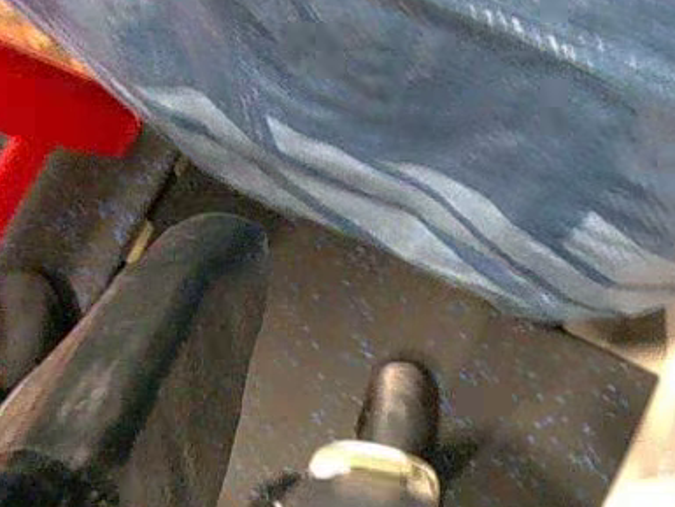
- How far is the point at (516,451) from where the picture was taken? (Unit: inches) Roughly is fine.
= 26
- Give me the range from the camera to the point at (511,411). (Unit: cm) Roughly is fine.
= 66
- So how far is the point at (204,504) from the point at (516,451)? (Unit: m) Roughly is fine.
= 0.63
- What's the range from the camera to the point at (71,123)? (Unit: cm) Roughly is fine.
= 61
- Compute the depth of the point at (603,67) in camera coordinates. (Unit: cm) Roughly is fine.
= 15
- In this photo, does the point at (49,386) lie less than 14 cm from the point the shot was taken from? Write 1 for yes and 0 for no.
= 1
